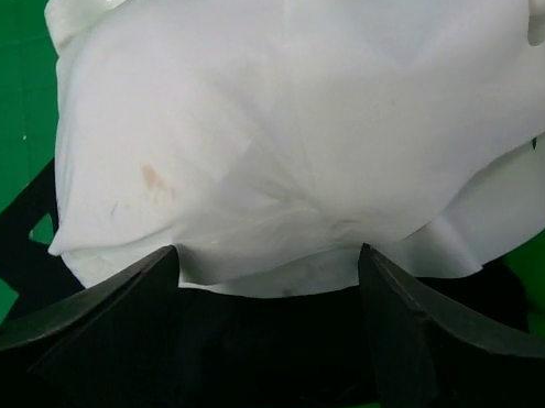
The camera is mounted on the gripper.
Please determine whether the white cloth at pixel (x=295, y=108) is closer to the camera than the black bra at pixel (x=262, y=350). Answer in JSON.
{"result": true}
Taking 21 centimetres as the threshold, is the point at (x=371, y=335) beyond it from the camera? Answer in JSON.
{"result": false}
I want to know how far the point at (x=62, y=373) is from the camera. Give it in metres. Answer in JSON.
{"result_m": 0.075}
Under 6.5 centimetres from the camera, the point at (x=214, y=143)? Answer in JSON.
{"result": false}
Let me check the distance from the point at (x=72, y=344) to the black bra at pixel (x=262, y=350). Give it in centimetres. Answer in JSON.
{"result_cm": 10.4}
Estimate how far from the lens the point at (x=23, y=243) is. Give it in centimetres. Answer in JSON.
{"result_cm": 21.8}
